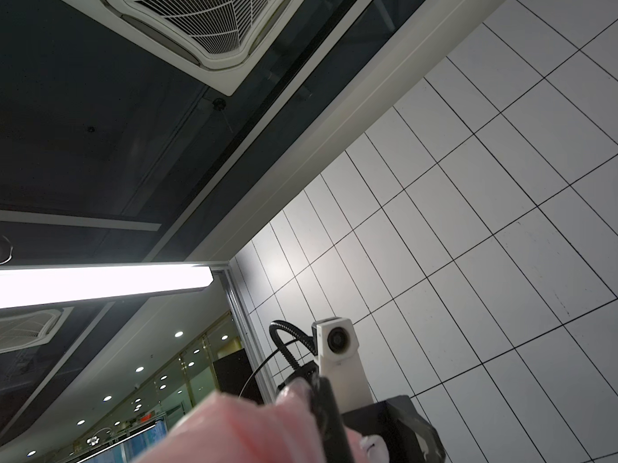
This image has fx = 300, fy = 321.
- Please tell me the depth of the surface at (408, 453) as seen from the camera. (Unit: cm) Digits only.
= 24.6
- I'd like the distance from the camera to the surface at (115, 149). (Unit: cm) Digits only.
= 211.4
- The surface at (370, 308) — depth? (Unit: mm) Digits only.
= 644
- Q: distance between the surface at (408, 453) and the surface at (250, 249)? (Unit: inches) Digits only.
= 25.5
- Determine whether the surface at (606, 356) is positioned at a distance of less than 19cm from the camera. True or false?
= false
